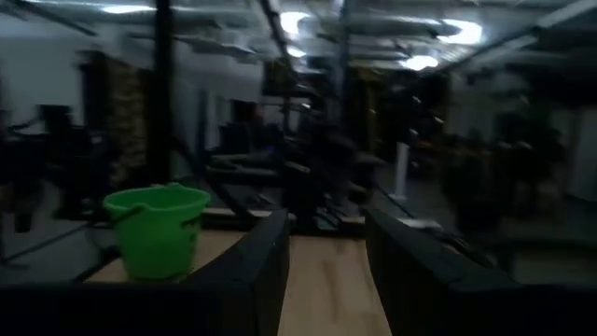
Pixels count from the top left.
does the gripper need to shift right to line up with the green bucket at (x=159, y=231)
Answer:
no
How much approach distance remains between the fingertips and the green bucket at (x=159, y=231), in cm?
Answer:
30.6 cm
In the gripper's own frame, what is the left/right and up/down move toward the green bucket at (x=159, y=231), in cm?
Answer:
left by 23.0 cm, down by 19.8 cm
